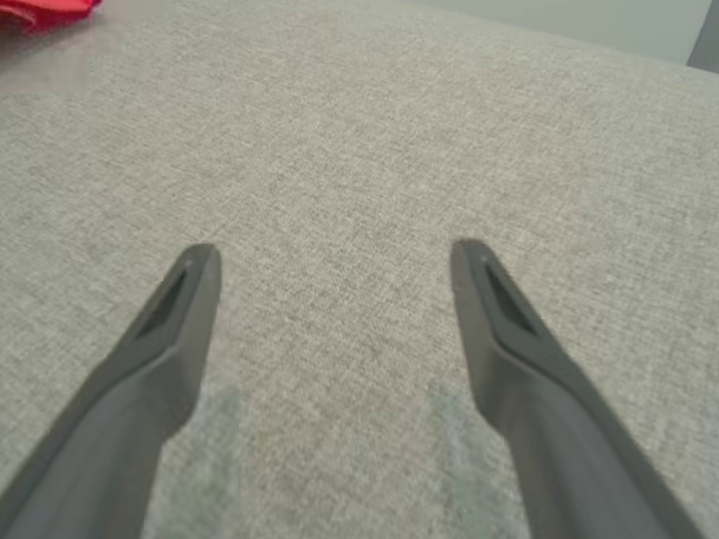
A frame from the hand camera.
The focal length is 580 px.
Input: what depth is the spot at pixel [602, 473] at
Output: Estimated at 2.7 in.
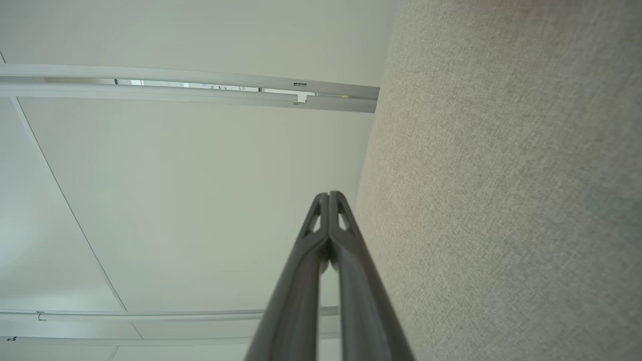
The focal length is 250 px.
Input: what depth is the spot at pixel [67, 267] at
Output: Estimated at 37.3 in.
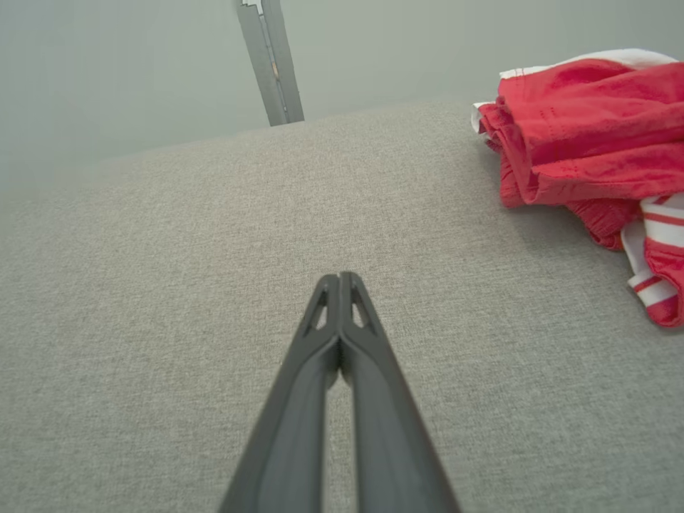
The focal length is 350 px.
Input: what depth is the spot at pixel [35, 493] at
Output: Estimated at 5.9 in.
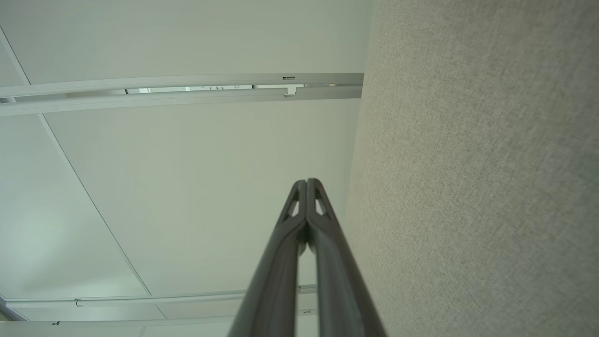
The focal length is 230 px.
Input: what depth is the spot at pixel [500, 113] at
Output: Estimated at 5.2 in.
